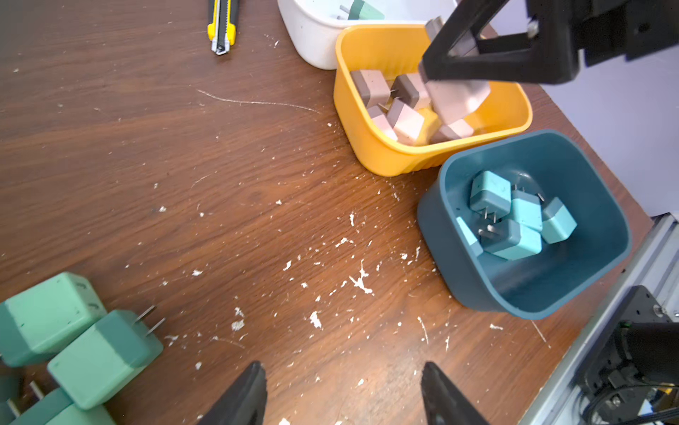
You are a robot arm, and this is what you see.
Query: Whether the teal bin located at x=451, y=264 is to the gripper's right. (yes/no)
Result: yes
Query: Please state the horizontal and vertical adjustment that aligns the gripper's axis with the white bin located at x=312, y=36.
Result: 32 mm to the left and 153 mm up
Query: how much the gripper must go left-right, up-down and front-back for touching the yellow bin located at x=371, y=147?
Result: 34 mm to the right, 47 mm up and 201 mm forward
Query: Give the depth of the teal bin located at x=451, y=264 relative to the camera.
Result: approximately 245 mm
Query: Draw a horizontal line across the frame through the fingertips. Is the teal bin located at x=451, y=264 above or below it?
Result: above
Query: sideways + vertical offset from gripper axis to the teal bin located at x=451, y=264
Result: 114 mm to the right and 51 mm down
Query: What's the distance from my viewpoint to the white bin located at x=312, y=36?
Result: approximately 280 mm
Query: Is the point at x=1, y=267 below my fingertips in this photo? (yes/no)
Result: no
